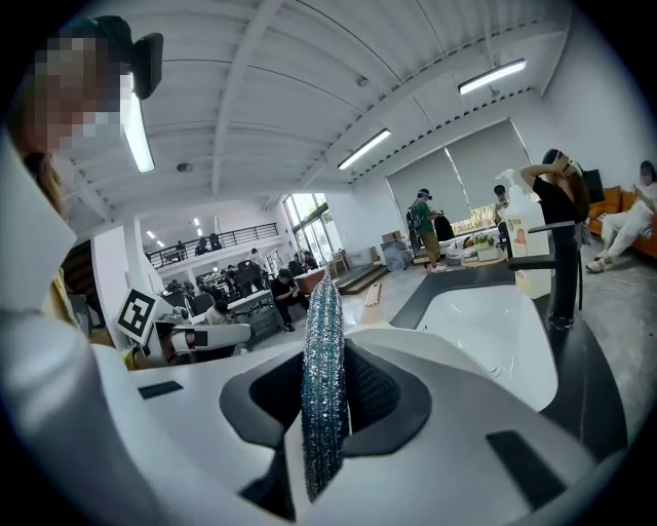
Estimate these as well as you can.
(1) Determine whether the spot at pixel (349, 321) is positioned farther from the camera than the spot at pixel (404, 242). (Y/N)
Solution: N
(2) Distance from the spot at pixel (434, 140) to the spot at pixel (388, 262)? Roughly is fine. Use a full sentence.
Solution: The vector from the spot at pixel (388, 262) to the spot at pixel (434, 140) has a length of 3.1m.
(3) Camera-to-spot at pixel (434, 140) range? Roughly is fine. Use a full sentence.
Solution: The image puts the spot at pixel (434, 140) at a depth of 2.5m.
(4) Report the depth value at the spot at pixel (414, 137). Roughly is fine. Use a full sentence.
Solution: The spot at pixel (414, 137) is at a depth of 2.7m.
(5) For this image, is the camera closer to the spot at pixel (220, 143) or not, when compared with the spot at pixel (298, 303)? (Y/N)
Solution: Y
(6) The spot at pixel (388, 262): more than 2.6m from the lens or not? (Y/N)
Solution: Y
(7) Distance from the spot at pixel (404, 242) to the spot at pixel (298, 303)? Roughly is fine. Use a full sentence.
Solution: The estimated distance from the spot at pixel (404, 242) to the spot at pixel (298, 303) is 2.9m.
